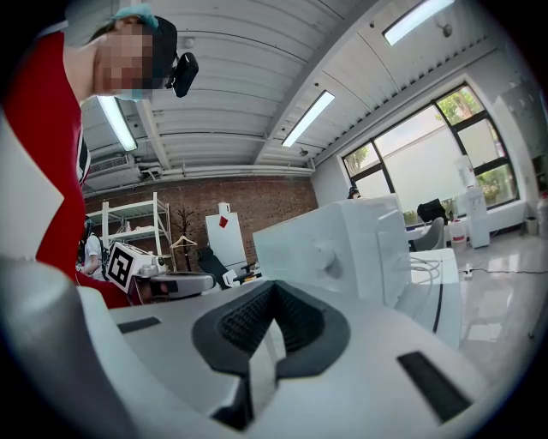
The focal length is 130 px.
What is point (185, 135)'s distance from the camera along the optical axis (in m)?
1.562

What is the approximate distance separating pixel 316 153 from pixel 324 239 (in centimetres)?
381.4

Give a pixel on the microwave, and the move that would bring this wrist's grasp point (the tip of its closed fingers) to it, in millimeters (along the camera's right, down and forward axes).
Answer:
[343, 243], offset (95, -21, 46)

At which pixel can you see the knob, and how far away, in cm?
(324,252), 16.8 cm

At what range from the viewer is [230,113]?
161.2 cm

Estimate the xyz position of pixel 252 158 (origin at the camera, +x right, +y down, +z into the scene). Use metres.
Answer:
(-0.538, -1.438, 2.901)

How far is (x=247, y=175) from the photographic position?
9.667 ft

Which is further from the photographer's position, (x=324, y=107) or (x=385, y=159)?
(x=385, y=159)

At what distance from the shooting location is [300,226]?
0.232 m

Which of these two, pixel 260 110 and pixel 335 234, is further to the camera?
pixel 260 110

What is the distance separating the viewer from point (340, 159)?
3031 millimetres

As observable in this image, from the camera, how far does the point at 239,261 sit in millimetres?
1970

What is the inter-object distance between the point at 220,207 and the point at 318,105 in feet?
7.140

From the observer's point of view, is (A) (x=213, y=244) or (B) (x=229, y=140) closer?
(A) (x=213, y=244)

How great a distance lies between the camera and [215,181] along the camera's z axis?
2693 millimetres

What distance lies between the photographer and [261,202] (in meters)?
3.049

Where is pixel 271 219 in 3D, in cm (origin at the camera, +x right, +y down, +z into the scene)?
(-6.9, 1.5, 306.9)

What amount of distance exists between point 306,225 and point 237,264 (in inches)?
78.34

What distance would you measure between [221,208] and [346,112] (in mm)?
3000
